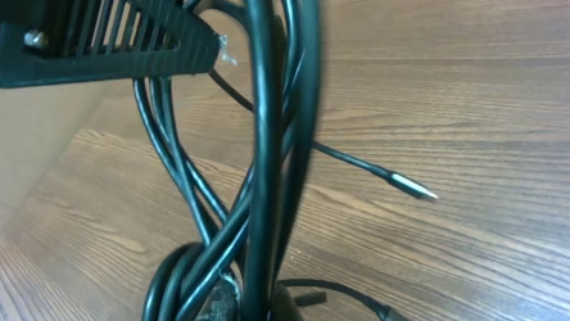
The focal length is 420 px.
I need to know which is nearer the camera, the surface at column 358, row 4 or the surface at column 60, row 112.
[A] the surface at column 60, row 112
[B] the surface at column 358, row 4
B
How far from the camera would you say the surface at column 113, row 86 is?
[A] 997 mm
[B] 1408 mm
A
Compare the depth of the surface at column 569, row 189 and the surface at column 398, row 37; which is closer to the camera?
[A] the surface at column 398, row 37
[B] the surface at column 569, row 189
B
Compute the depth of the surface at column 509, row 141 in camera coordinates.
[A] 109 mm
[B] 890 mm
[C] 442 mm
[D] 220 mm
C
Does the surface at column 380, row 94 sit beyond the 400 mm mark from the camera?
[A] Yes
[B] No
A
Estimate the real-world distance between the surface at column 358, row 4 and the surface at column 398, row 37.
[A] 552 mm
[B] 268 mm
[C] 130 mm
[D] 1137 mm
C
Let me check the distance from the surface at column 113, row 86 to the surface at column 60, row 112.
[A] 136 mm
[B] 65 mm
A
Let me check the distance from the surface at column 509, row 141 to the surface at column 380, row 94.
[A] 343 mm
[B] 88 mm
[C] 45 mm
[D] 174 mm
D
